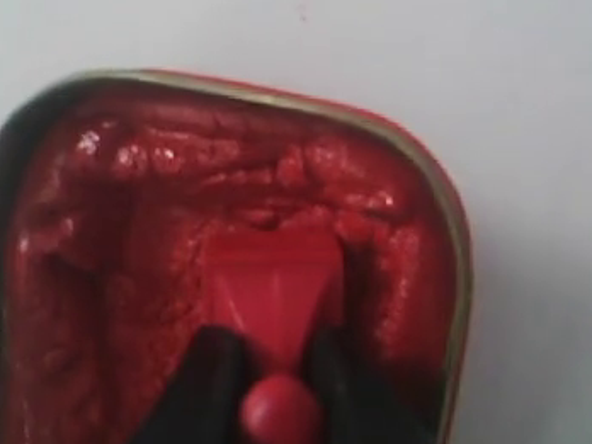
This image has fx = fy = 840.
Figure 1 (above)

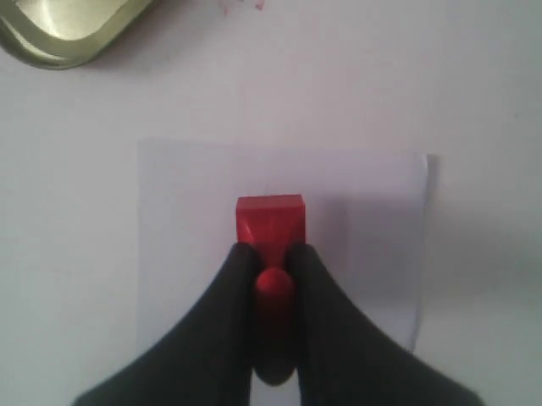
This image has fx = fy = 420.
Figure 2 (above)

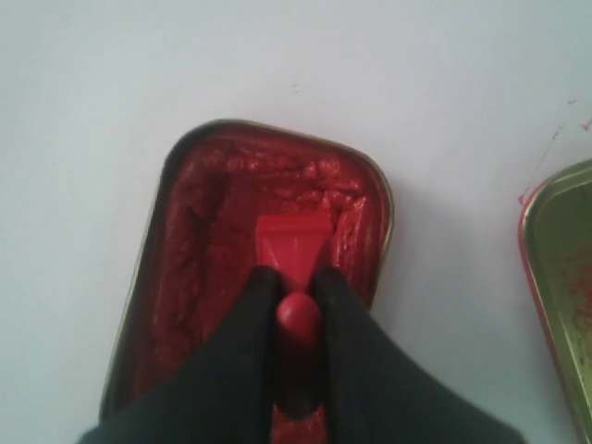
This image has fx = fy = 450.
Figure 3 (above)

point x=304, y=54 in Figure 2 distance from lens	158 millimetres.
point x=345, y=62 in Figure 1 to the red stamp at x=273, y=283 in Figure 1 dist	86 millimetres.
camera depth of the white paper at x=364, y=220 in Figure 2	163 millimetres.
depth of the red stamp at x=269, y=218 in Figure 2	117 millimetres.
